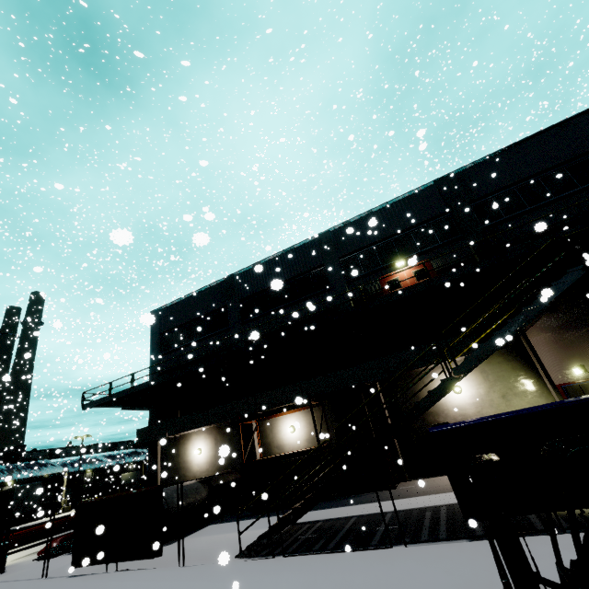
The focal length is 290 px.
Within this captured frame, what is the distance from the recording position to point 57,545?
1606cm

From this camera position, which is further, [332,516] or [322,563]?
[332,516]

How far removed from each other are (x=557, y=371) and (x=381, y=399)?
7.41 meters

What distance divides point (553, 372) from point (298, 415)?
12.3m

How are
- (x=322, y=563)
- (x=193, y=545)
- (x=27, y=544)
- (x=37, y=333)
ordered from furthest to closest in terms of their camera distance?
(x=27, y=544)
(x=193, y=545)
(x=37, y=333)
(x=322, y=563)

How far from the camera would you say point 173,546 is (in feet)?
38.2

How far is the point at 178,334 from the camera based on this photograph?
2383 cm

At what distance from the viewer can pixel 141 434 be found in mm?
20203

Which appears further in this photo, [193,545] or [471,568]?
[193,545]

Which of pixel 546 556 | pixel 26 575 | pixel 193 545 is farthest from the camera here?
pixel 26 575

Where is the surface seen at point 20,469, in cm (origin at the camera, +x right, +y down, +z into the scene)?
(-4044, 2590, 4350)

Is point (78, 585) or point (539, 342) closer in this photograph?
point (78, 585)

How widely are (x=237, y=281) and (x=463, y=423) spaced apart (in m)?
18.2

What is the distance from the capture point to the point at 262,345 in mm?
16062

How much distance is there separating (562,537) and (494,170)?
1753cm

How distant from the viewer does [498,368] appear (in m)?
13.8

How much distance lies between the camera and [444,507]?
357 inches

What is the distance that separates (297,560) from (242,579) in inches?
52.5

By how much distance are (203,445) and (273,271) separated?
12.6m

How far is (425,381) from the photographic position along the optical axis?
15.0m

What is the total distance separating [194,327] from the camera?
76.4 feet

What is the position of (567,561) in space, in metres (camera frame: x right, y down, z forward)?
(4.34, 4.25, 4.68)

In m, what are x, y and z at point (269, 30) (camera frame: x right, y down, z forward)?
(-0.62, -6.47, 7.22)
